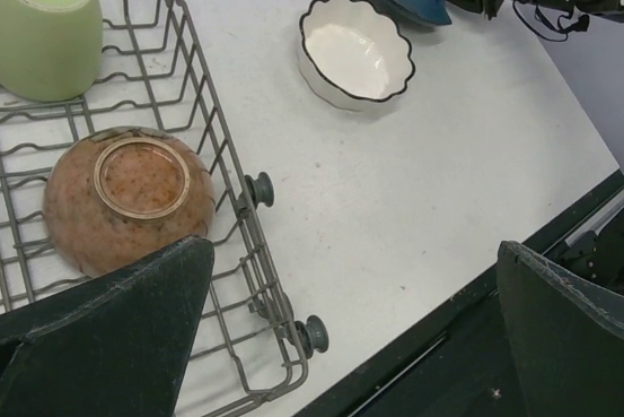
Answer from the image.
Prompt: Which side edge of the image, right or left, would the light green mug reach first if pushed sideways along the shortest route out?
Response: left

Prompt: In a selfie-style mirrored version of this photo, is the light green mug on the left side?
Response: no

